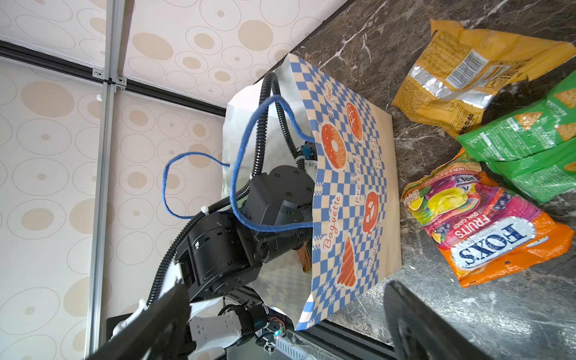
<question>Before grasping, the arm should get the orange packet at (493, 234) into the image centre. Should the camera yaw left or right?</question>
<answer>right</answer>
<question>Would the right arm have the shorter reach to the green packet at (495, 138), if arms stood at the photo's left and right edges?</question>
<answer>yes</answer>
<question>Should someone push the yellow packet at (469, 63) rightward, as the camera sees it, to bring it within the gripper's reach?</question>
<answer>no</answer>
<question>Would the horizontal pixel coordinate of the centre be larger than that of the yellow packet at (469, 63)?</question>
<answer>no</answer>
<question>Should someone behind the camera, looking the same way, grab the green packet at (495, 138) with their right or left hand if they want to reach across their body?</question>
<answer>left</answer>
